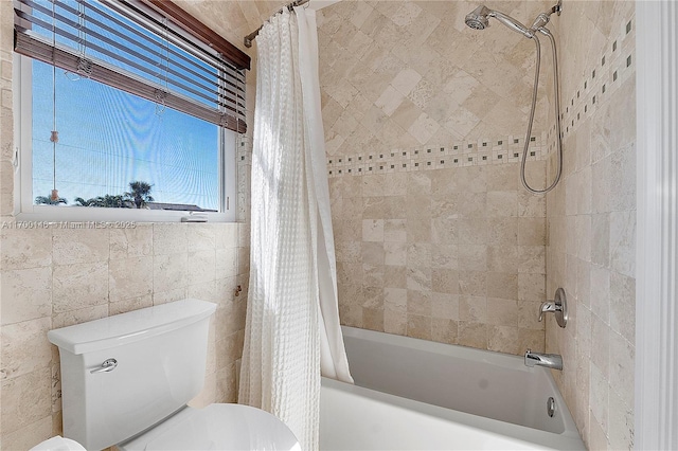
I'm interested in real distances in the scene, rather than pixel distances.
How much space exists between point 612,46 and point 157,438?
5.60 ft

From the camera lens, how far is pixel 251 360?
4.94 feet

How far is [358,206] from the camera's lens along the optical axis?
210 centimetres

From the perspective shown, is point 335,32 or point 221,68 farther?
point 335,32

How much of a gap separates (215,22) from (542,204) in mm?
1888

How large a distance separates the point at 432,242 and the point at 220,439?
1.38 metres

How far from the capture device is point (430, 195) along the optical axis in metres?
1.88

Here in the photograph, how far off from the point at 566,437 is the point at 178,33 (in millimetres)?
2182

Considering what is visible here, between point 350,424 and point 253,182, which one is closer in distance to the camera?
point 350,424

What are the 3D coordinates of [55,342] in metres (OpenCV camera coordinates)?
(-0.83, 0.34, 0.94)

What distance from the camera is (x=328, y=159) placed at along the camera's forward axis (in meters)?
2.20

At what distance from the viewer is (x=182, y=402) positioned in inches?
47.4

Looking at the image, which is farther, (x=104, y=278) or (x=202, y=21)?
(x=202, y=21)

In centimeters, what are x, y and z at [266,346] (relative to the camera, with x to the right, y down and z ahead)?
(-33, 55, 145)

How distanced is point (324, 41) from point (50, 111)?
164cm

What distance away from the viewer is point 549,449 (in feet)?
3.22

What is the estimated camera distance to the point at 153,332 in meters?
1.07

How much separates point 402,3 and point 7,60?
1.85 meters

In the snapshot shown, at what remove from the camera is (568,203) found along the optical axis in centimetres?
121

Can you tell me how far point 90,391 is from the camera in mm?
932

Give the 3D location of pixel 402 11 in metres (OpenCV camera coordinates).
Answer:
(0.37, -1.28, 1.90)

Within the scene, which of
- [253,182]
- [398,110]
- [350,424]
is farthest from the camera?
[398,110]

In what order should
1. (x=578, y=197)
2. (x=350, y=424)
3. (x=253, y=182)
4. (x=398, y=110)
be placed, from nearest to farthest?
(x=578, y=197) < (x=350, y=424) < (x=253, y=182) < (x=398, y=110)
